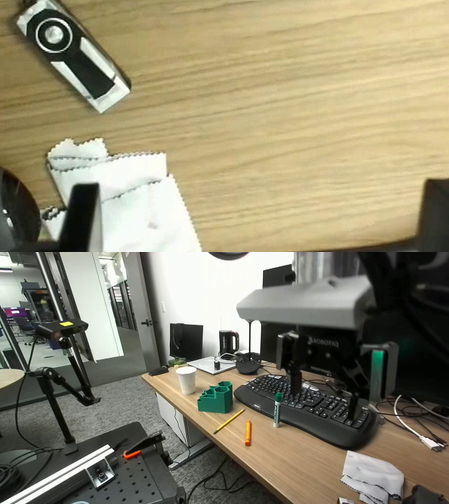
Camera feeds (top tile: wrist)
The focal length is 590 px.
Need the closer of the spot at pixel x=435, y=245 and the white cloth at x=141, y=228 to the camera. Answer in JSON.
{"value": "spot at pixel x=435, y=245"}
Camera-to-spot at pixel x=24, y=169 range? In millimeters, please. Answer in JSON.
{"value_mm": 403}
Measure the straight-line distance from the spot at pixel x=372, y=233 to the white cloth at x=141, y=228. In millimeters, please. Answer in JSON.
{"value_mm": 173}
